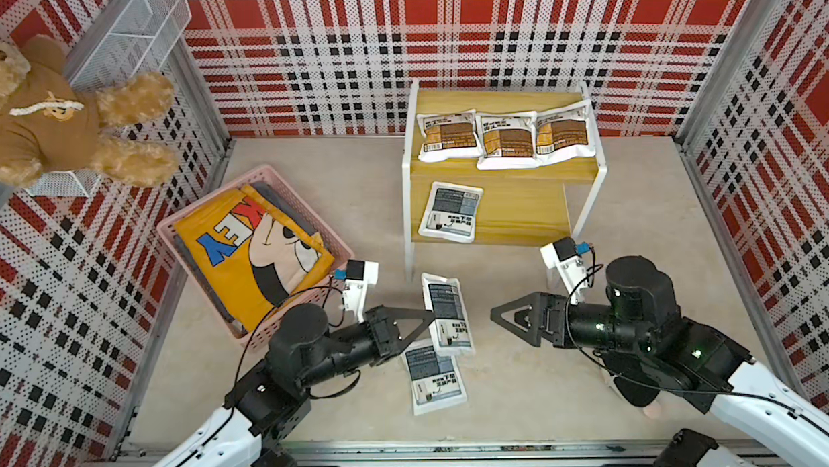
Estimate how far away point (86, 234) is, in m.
0.800
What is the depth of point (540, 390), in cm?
87.2
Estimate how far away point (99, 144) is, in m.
0.620
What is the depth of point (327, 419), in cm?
82.9
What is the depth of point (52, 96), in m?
0.587
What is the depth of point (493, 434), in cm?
82.0
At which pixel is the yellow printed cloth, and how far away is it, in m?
(257, 255), 0.949 m
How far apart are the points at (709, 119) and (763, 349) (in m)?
0.539
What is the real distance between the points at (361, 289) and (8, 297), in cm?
46.3
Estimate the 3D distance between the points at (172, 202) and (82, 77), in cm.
38.3
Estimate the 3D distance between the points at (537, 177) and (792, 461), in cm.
42.1
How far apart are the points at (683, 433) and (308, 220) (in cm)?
73.4
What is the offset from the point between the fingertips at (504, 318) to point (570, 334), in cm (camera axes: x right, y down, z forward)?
7.4, 0.0, -7.6
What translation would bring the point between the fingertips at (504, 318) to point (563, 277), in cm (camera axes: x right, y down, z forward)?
7.3, -6.8, -4.7
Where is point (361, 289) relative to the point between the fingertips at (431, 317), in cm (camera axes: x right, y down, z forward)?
-10.0, -4.6, -2.3
